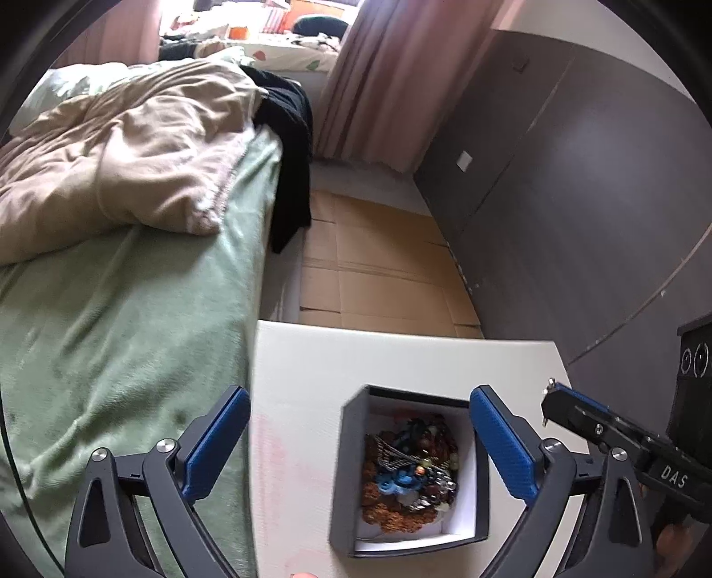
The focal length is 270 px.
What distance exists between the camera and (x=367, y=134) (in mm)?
1256

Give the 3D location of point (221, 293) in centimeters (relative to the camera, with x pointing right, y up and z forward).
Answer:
(-13.3, 1.5, 24.2)

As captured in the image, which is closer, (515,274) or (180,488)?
(180,488)

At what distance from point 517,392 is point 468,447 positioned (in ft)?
0.477

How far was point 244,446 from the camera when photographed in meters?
0.176

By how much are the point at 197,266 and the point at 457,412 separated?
0.916 ft

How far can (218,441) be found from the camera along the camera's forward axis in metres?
0.077

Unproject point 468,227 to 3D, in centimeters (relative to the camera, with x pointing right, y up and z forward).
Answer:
(47.8, 35.3, 108.5)

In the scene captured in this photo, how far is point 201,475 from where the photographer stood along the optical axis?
0.205ft

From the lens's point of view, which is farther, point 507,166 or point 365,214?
point 365,214

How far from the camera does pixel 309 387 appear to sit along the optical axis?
216 mm

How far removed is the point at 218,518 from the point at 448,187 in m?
1.445

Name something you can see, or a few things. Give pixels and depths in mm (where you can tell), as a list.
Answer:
- dark open box (349, 480): 145 mm
- dark wall (579, 200): 565 mm
- green blanket (111, 320)
- white table (312, 365): 228 mm
- beige quilt (125, 156)

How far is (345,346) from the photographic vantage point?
24.9cm

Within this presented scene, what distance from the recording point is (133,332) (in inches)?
7.12

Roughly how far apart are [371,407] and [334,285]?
711 millimetres

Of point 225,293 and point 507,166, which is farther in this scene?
point 507,166

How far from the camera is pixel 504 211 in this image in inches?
34.58
